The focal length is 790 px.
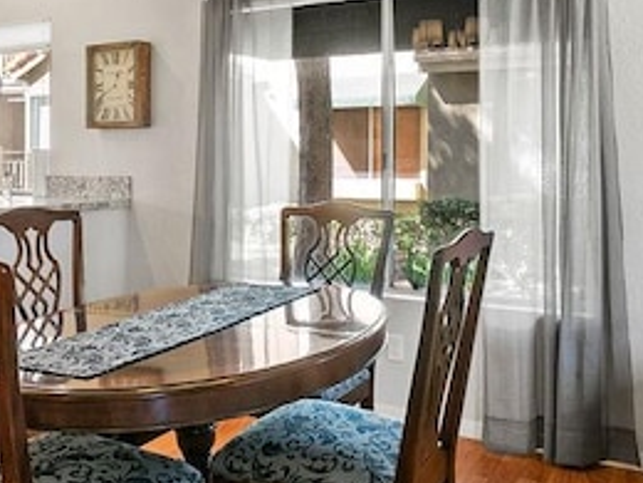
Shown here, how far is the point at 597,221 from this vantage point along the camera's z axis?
10.0 feet

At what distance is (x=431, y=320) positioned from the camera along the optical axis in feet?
5.59

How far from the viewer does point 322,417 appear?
2.08 meters

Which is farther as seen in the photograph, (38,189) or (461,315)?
(38,189)

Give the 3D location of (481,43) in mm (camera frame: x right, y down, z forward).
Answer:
(648, -818, 3239)

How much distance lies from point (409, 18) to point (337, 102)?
51cm

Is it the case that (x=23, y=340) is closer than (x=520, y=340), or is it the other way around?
(x=23, y=340)

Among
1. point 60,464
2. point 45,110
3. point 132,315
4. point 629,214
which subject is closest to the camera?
point 60,464

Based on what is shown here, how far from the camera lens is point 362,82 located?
3678mm

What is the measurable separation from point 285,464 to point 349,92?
2195 millimetres

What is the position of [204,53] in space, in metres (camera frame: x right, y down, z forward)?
(-0.57, -0.92, 3.73)

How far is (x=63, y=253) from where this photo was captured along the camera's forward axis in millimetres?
3840

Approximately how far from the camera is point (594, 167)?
3028 mm

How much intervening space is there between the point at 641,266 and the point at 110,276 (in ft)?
8.26

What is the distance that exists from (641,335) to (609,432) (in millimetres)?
381

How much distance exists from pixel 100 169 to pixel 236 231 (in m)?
1.04

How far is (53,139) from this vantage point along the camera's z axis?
444 cm

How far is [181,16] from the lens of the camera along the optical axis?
395cm

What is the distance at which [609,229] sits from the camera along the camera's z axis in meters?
3.06

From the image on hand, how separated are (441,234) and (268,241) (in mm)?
802

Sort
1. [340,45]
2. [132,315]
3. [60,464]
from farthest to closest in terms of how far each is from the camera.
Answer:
[340,45] > [132,315] > [60,464]

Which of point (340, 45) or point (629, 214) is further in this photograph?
point (340, 45)

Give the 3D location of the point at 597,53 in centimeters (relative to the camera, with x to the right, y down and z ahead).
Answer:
(103, -71, 301)
